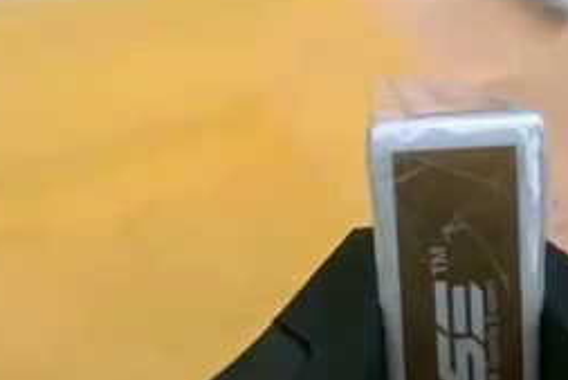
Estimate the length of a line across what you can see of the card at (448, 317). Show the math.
Real size ≈ 1.7 cm
Edges: (385, 317), (539, 317)
Size in pixels = 539 - 385 = 154 px
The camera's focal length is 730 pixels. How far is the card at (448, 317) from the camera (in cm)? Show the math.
Distance = focal length × real size / size in pixels = 730 × 1.7 / 154 = 8.1 cm
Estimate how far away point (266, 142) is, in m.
0.272
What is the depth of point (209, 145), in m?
0.261
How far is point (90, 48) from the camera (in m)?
0.262
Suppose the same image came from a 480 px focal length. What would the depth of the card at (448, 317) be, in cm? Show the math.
Distance = focal length × real size / size in pixels = 480 × 1.7 / 154 = 5.3 cm
